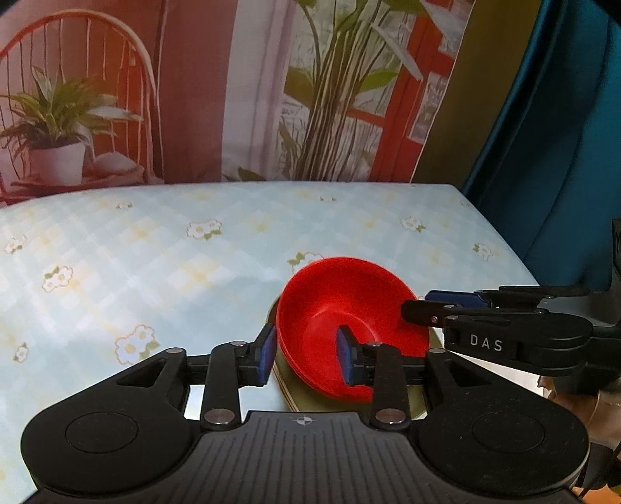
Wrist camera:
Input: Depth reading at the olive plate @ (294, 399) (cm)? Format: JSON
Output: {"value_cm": 19.3}
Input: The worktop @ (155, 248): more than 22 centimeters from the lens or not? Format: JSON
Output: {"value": true}
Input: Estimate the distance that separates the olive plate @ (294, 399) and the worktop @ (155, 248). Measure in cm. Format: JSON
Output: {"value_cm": 24.4}
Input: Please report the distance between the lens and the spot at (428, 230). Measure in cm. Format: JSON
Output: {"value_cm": 44.7}
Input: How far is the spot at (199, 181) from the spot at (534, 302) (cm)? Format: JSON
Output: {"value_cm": 54.7}
